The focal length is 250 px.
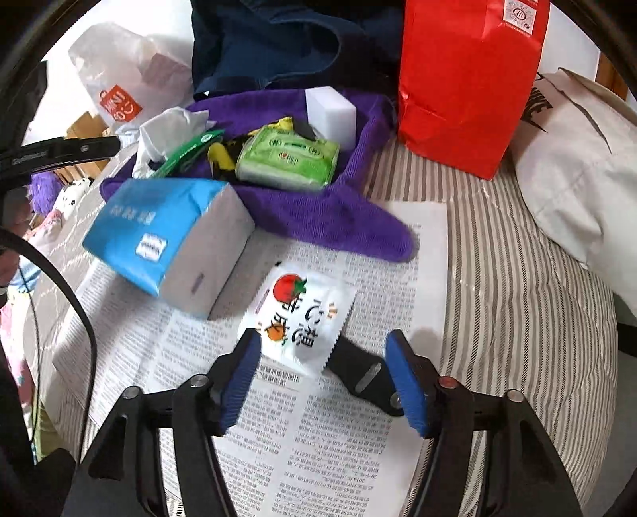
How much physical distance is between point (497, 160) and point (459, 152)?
1.61 inches

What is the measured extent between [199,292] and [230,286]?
0.094 feet

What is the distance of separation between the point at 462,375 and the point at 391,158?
0.207m

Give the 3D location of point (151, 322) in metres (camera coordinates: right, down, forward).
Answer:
(-0.142, 0.043, 0.163)

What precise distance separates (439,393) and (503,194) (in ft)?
0.745

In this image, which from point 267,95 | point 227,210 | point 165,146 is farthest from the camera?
point 267,95

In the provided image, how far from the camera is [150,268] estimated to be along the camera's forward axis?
0.118 meters

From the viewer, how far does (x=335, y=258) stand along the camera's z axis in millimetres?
174

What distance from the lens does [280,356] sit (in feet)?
0.474

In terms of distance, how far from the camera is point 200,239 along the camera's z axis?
13.7 cm

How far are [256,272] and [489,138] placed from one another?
0.775 feet

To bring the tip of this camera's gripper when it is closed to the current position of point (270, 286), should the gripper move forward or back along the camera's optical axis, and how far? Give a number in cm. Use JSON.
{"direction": "forward", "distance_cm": 3.9}

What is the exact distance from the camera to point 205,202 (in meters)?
0.138

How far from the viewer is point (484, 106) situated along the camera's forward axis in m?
0.139

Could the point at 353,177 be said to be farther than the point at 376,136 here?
No

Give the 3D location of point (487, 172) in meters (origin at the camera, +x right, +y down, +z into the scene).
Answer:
(0.168, -0.101, 0.196)

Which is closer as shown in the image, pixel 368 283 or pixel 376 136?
pixel 368 283

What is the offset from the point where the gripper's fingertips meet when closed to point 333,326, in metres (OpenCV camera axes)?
(0.005, -0.002, 0.021)

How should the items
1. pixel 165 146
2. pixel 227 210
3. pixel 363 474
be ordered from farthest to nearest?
pixel 165 146
pixel 227 210
pixel 363 474

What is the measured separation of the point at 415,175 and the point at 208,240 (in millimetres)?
189

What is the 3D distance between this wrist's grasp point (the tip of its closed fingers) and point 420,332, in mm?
60

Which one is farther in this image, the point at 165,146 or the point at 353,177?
the point at 165,146

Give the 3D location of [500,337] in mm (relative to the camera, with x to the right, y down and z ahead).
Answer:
(123, 46, 134)

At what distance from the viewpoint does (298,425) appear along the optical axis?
0.401 feet

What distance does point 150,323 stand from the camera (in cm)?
16.2

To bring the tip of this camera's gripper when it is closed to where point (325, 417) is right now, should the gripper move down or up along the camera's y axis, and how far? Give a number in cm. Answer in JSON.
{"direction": "down", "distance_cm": 4.8}

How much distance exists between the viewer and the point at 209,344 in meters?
0.152
